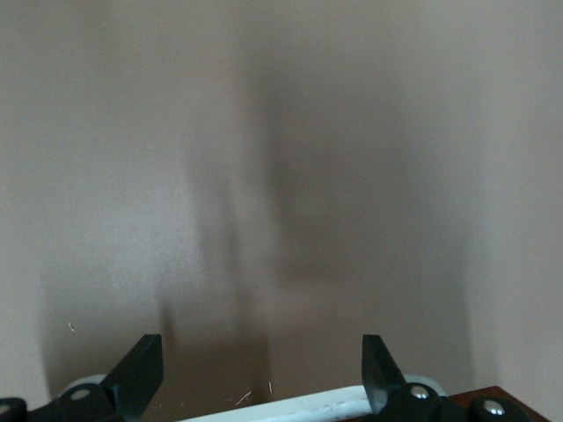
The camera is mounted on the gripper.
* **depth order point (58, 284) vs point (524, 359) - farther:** Point (524, 359)
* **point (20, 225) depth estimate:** 10.1in
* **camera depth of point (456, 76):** 11.8in
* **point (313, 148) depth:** 11.3in
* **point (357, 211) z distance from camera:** 11.6in
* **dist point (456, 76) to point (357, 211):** 5.9in
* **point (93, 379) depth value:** 10.3in
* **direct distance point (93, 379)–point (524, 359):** 15.1in
